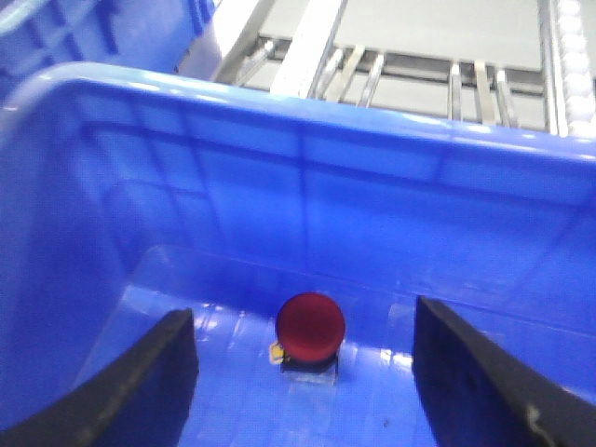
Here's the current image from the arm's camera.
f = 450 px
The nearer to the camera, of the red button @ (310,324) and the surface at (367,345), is the red button @ (310,324).
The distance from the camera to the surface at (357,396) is 28.6 cm.
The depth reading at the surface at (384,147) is 21.1 cm.
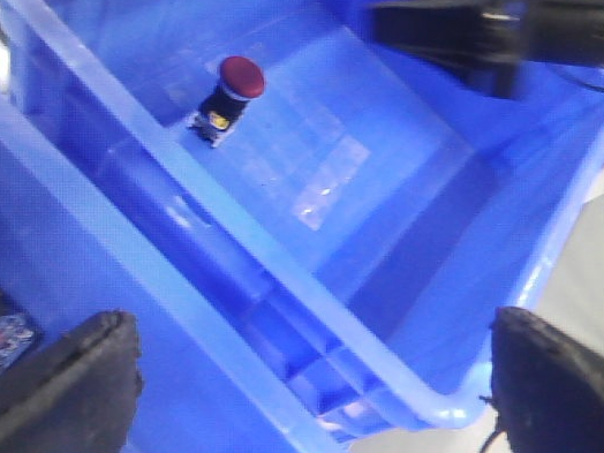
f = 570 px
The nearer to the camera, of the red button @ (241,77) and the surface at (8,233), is the surface at (8,233).
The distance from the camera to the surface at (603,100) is 54.0 cm.
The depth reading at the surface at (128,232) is 24.1 cm.
